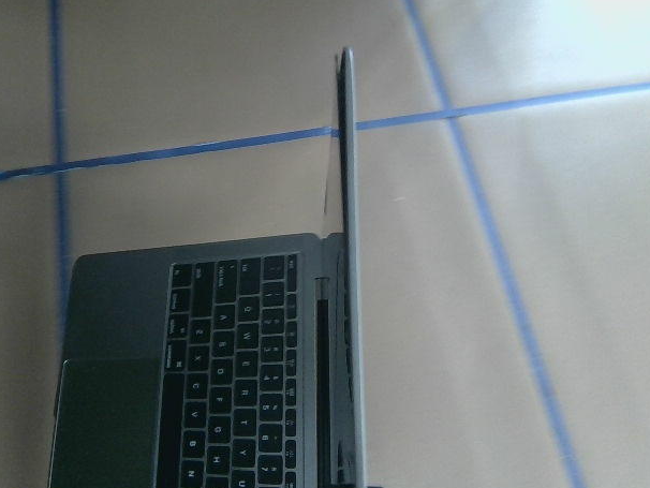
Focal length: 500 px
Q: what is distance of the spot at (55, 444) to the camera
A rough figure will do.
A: 0.32 m
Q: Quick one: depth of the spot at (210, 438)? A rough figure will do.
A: 0.31 m
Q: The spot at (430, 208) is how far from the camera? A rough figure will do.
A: 0.49 m
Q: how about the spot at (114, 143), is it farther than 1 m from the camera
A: no
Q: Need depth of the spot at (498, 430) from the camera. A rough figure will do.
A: 0.42 m
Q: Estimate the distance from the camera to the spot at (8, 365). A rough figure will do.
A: 0.39 m
